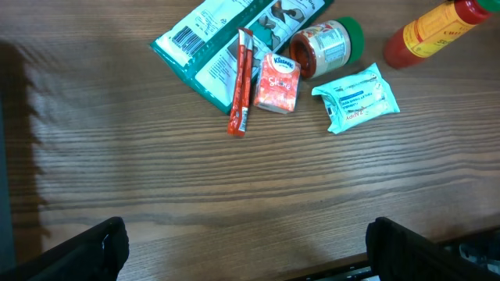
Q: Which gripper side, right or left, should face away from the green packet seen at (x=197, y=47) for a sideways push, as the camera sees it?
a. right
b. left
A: a
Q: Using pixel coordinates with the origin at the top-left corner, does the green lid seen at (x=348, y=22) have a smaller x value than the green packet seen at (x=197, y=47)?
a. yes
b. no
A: b
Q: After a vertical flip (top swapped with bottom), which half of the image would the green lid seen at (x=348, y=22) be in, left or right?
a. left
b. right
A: b
